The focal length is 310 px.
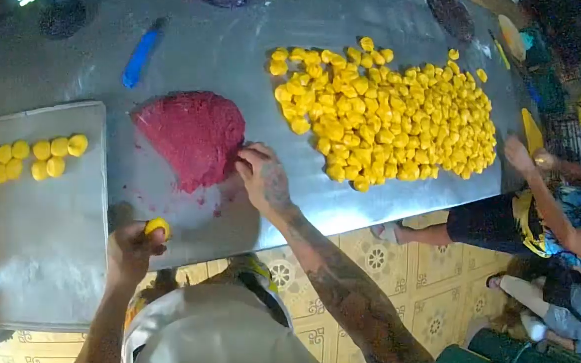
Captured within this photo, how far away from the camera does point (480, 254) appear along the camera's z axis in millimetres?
1800

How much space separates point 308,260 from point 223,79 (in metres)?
0.393

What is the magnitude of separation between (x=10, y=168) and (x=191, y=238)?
0.408 metres

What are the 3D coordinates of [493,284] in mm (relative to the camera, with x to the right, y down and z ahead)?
(1563, 656, 1815)

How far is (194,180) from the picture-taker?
56.4cm

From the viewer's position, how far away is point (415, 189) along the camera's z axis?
2.432ft

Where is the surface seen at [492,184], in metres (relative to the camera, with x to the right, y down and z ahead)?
(0.688, -0.020, 0.866)

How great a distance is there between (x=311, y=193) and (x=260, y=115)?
0.638ft

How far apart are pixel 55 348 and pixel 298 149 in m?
1.471

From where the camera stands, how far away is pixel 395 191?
0.712 m

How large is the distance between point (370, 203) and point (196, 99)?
43.9 centimetres

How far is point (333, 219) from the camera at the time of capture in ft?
2.196

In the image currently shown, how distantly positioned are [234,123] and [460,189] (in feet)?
2.178

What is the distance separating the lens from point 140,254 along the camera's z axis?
0.427 m

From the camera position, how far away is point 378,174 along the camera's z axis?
2.241 feet

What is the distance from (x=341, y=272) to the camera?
436 mm

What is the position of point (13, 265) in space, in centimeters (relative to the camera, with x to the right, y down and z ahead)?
(-53.7, 14.9, 39.8)

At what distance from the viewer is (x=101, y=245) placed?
482 millimetres
